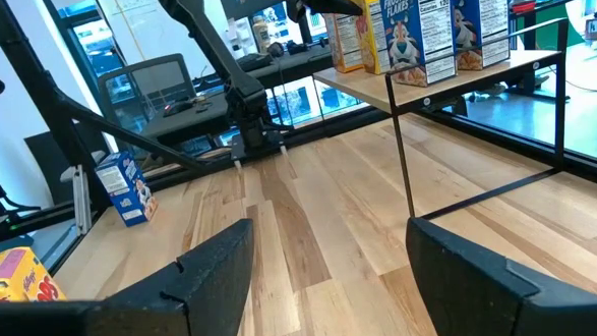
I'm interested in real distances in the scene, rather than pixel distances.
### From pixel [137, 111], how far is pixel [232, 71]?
The real-world distance between pixel [137, 111] and pixel [232, 71] is approximately 123.0 cm.

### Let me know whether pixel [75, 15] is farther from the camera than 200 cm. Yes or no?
Yes.

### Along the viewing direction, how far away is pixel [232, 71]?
Relative to the camera, pixel [232, 71] sits at a depth of 69.9 cm.

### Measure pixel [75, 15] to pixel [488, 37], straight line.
Pixel [488, 37] lies at a distance from pixel [75, 15] of about 373.1 cm.

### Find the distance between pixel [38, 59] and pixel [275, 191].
The 3D distance between pixel [38, 59] and pixel [275, 191] comes to 52.2 cm.

